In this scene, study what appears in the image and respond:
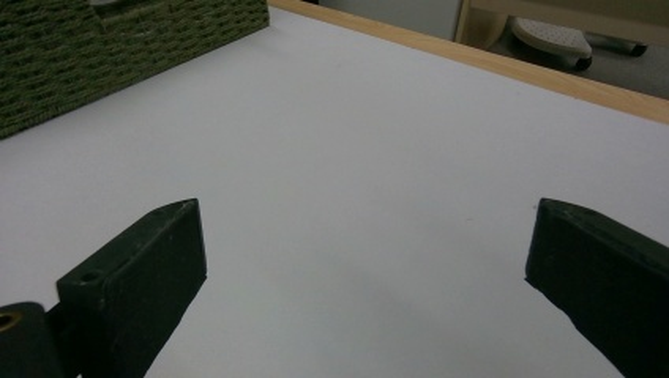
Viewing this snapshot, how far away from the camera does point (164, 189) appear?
0.286m

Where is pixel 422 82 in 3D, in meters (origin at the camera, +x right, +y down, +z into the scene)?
(0.101, -0.122, 0.389)

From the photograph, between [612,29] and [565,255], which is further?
[612,29]

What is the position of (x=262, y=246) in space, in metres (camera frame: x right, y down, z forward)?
(-0.050, 0.040, 0.243)

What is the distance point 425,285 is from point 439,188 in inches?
3.54

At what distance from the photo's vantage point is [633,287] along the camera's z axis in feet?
0.214

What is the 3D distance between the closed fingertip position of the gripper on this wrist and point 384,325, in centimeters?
11.7

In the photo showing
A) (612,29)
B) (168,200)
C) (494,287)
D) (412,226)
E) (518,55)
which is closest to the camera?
(494,287)

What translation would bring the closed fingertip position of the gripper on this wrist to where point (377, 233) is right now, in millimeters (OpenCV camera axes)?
(23, 24, 135)

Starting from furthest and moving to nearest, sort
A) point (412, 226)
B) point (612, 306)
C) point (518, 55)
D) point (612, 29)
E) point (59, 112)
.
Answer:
point (518, 55) > point (612, 29) > point (59, 112) > point (412, 226) > point (612, 306)

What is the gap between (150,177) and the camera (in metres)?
0.297

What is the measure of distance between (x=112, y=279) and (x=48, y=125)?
406 mm

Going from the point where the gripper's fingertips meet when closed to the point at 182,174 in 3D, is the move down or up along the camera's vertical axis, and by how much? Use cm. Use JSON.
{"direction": "up", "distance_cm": 2.2}

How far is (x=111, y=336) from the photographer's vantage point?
0.196ft

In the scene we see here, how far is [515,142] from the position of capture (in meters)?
0.311

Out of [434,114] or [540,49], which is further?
[540,49]

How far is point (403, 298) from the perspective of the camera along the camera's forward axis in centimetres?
21.3

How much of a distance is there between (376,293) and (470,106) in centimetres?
23.5

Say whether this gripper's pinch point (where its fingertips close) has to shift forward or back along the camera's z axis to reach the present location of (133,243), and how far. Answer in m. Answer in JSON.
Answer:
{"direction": "back", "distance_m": 0.042}

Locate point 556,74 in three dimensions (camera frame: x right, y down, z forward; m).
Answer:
(0.275, -0.142, 0.419)

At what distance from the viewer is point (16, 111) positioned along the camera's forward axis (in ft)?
1.116

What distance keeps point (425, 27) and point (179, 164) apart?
1.424 meters

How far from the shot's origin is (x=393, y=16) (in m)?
1.508

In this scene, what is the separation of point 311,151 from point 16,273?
0.233 metres

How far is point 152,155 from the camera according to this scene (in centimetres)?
31.9

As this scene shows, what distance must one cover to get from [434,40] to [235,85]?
0.990 ft

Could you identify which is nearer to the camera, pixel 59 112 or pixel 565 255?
pixel 565 255
